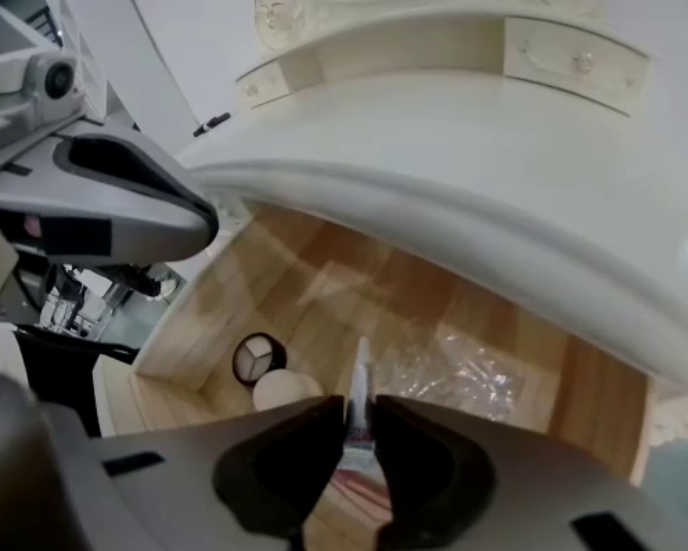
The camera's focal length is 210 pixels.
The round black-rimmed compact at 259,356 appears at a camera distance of 18 centimetres.
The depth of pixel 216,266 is 17 centimetres.
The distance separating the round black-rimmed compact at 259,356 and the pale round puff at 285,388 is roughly 5 centimetres.
